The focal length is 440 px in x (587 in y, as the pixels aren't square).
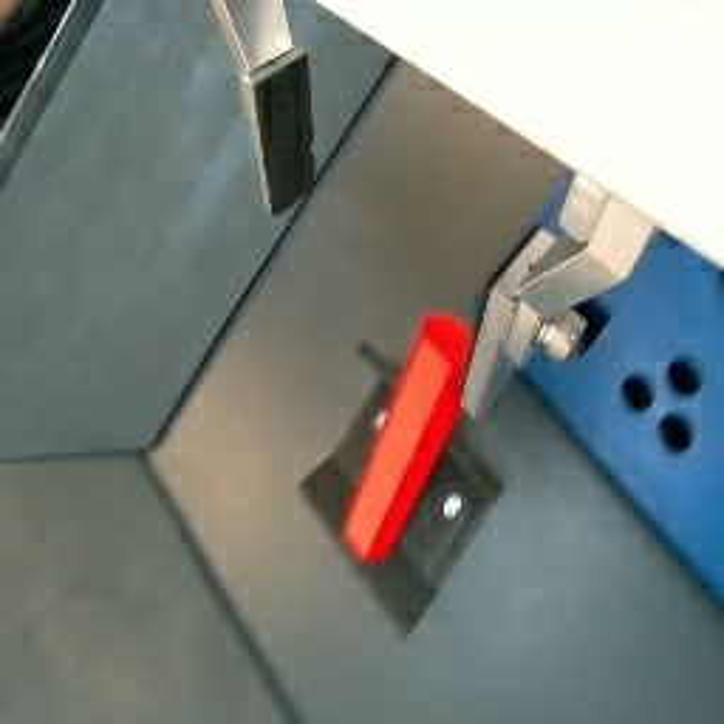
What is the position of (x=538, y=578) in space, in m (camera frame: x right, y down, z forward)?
(0.136, 0.119, 0.322)

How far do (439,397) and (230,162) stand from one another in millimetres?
272

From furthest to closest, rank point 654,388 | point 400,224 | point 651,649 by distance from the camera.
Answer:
point 400,224
point 651,649
point 654,388

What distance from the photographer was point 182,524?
434 mm

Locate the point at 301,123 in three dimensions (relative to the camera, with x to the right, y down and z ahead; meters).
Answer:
(-0.018, -0.061, 0.150)

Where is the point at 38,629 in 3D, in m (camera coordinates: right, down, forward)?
(-0.260, 0.165, 0.360)

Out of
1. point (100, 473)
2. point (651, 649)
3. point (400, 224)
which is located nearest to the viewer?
point (651, 649)

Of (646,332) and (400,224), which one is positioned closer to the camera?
(646,332)

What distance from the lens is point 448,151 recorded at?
0.39 metres

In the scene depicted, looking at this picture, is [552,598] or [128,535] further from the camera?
[128,535]

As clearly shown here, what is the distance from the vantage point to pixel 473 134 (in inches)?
15.15

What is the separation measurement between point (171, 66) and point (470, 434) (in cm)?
34.6

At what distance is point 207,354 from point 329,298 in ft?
0.45

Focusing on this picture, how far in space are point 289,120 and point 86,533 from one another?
389mm

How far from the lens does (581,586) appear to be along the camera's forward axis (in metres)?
0.31

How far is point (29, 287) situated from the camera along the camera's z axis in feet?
1.30

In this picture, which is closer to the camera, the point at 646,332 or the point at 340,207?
the point at 646,332

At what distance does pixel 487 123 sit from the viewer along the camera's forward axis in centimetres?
38.2

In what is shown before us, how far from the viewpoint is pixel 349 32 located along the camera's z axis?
404 millimetres

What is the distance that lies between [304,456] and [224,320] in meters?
0.13

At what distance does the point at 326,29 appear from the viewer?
40.0 centimetres

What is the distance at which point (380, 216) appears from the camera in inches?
15.98

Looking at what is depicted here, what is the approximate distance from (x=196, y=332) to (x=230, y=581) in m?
0.18
